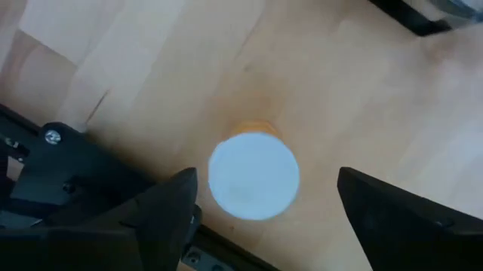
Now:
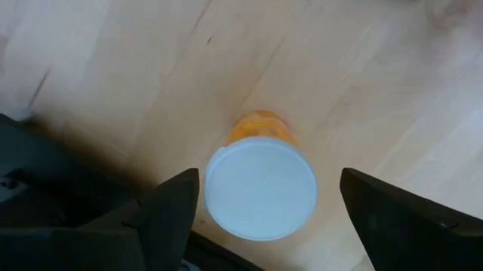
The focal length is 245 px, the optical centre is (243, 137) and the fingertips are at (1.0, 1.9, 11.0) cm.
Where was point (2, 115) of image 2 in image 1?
[70, 128]
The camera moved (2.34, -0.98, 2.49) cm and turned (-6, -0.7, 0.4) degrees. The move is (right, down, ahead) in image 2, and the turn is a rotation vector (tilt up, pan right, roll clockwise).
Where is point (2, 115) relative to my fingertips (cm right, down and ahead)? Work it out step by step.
In image 1: (70, 128)
Lens distortion: small
Corrected for the turn = (70, 128) rotated by (6, 0.7, -0.4) degrees = (73, 104)
Disparity in x = 73 - 2 = 71 px
Pixels from centre = 73 - 243 = -170 px
Depth = (focal length * move right - pixels from centre * move ahead) / disparity = (245 * 2.34 - (-170) * 2.49) / 71 = (573.3 - (-423.3)) / 71 = 996.6 / 71 = 14.0 cm
Right of the camera: about -14.0 cm
Down from the camera: about -1.3 cm
Offset = (right, down, depth) - fingertips = (-14.0, -1.3, 14.0) - (1.0, 1.9, 11.0) = (-15.0, -3.2, 3.0) cm
If I closed now, would that point be between the fingertips? no
